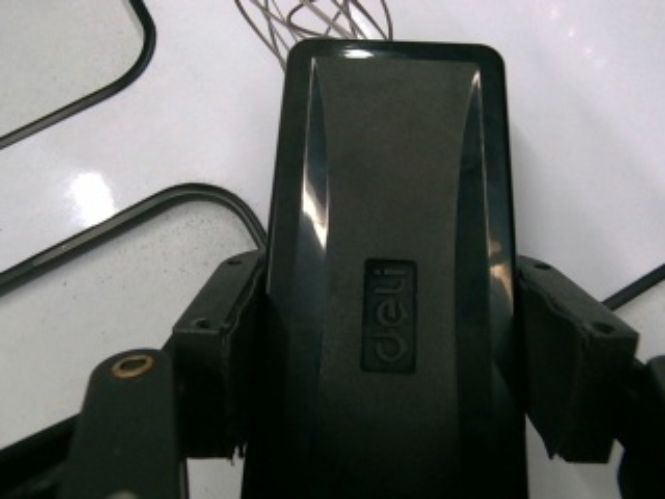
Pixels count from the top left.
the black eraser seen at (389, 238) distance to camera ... 8 centimetres
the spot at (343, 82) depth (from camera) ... 9 centimetres
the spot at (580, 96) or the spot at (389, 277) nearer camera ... The spot at (389, 277)
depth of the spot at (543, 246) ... 12 centimetres
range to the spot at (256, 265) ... 8 centimetres
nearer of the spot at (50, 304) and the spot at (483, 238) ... The spot at (483, 238)
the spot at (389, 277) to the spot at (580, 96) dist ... 9 centimetres
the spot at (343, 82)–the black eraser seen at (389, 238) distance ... 3 centimetres
